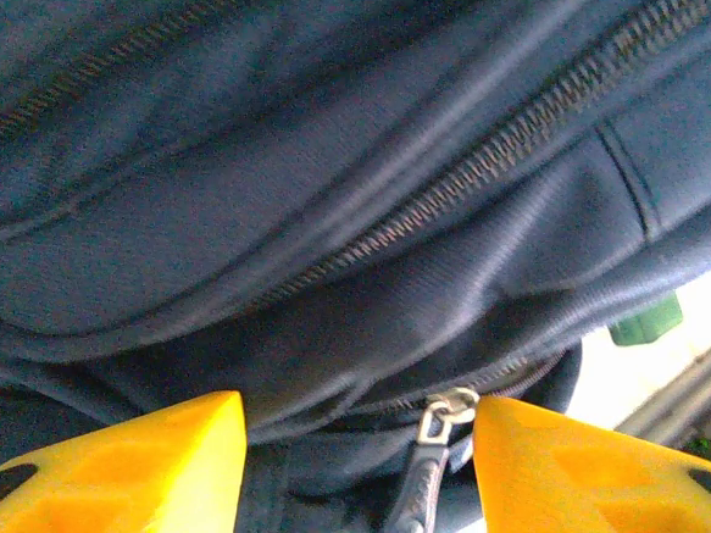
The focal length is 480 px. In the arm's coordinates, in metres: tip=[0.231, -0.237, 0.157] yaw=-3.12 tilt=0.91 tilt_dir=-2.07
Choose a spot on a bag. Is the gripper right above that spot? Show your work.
Bag: pixel (335, 184)
Going straight down, the gripper lands at: (344, 418)
Gap right in the picture: about -0.017 m
Gap up in the picture: about 0.038 m
Picture right, in the arm's axes = (cos(yaw), sin(yaw)) = (cos(-3.12), sin(-3.12)) = (-1.000, -0.022)
Picture up, in the arm's axes = (-sin(yaw), cos(yaw)) = (0.022, -1.000)
Move = gap right * picture right + gap up * picture up = -0.017 * (-1.000, -0.022) + 0.038 * (0.022, -1.000) = (0.018, -0.038) m
Goal = tip + move = (0.231, -0.237) + (0.018, -0.038) = (0.249, -0.275) m
Length of the move = sqrt(0.018^2 + (-0.038)^2) = 0.042 m
Lined up (within 0.02 m)? 0.042 >= 0.02, so no
